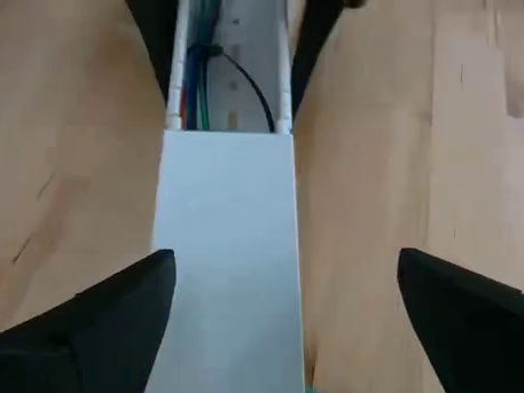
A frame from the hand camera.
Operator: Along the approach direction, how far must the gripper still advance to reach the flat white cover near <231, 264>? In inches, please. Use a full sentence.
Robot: The flat white cover near <231, 264> lies ahead of the gripper tips, along the gripper axis, by 0.4 in.
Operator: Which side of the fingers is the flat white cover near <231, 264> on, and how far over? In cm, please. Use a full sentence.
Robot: With respect to the gripper tips, the lateral displacement of the flat white cover near <231, 264> is 2.1 cm left.
